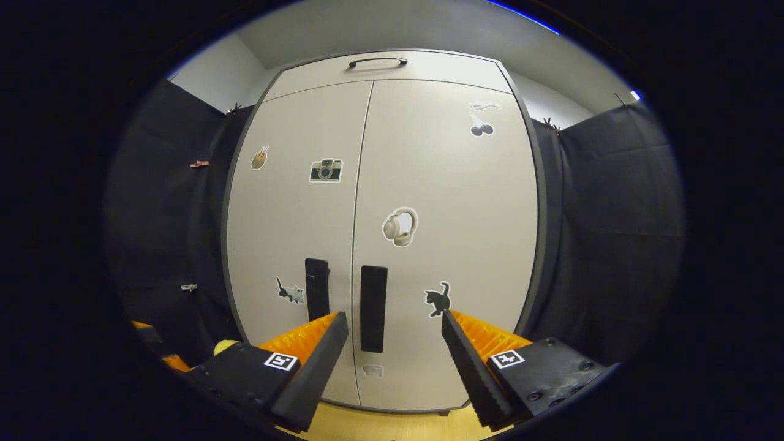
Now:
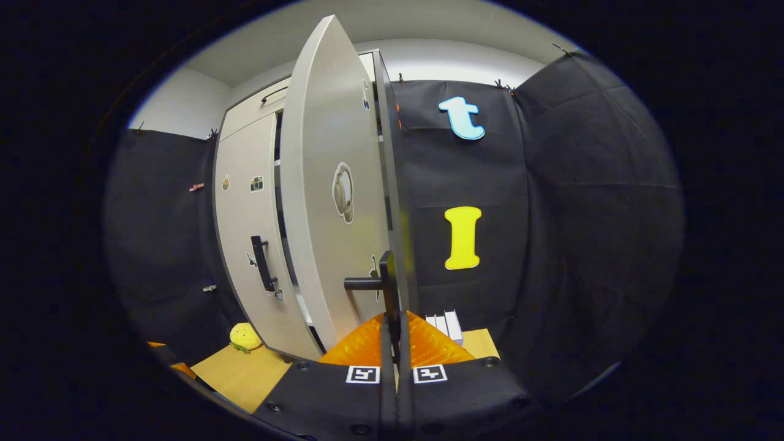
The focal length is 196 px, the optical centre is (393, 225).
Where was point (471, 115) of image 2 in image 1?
hidden
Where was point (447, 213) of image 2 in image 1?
hidden
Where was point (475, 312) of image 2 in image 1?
hidden
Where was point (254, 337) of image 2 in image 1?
hidden
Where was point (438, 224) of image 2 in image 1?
hidden
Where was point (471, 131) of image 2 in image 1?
hidden
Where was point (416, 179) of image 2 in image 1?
hidden
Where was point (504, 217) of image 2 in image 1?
hidden
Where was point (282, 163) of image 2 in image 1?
moved
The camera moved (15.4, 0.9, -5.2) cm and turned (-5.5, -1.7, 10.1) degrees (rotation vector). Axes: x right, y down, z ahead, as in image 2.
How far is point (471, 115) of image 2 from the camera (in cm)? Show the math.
In image 1: hidden, so can't triangulate
Depth ~ 48.9 cm
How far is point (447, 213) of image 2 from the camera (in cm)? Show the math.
In image 1: hidden, so can't triangulate
Depth ~ 52.2 cm
